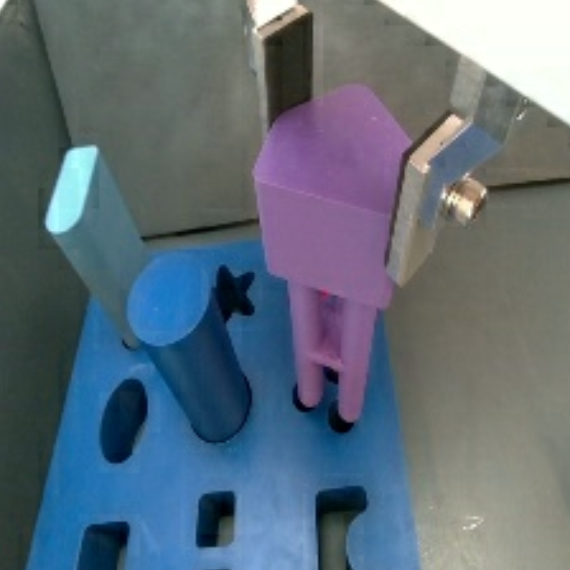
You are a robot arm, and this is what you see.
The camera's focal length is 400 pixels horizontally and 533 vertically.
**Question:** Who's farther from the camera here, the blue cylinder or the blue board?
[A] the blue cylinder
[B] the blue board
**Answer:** [B]

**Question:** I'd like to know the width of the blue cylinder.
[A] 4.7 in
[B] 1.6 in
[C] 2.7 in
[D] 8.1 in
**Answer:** [B]

